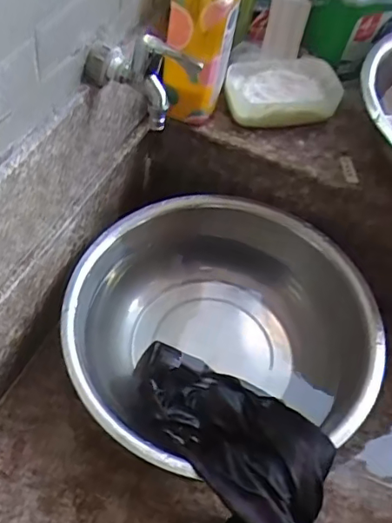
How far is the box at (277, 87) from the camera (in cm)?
73.1
